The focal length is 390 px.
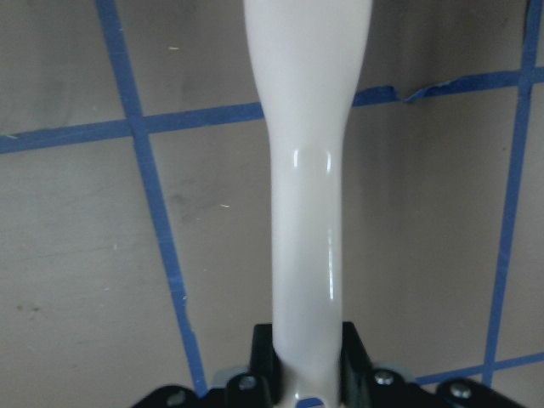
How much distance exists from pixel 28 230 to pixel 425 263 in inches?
10.38

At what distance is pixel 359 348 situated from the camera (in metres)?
0.134

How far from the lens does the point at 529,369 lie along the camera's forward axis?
34.1 cm

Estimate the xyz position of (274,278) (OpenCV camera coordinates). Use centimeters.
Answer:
(0.0, 2.5, 13.6)

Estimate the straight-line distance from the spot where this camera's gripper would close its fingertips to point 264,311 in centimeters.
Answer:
12.5

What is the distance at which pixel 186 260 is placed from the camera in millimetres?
259

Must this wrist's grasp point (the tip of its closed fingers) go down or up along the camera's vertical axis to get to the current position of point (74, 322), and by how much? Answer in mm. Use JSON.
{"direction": "down", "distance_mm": 21}

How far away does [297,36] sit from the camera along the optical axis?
4.73 inches

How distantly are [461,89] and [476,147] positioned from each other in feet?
0.132

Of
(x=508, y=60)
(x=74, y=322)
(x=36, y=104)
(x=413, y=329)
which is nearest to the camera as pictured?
(x=36, y=104)

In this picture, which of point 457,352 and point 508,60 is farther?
point 457,352

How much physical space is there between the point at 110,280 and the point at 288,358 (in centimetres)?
16.8

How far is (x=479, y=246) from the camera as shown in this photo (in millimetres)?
285

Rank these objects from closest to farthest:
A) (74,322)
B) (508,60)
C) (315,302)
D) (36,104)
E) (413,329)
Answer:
(315,302), (36,104), (508,60), (74,322), (413,329)

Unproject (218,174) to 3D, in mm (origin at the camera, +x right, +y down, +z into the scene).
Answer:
(-34, -19, 240)

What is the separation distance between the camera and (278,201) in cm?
13.2

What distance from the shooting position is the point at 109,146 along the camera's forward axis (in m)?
0.226

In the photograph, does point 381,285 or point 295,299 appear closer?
point 295,299

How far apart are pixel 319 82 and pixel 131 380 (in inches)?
10.40

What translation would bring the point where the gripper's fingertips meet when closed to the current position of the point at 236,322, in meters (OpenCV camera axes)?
(-0.038, 0.026, 0.123)

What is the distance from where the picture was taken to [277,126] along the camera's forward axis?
0.130 m

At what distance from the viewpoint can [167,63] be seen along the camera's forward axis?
8.40 inches

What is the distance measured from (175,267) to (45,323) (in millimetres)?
96

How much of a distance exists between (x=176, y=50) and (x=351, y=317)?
0.217m

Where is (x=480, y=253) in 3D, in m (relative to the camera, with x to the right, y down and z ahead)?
(0.152, 0.035, 0.288)

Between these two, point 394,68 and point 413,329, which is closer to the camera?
point 394,68

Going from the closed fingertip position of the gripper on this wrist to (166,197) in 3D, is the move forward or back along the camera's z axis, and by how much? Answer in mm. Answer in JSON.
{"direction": "forward", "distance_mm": 81}
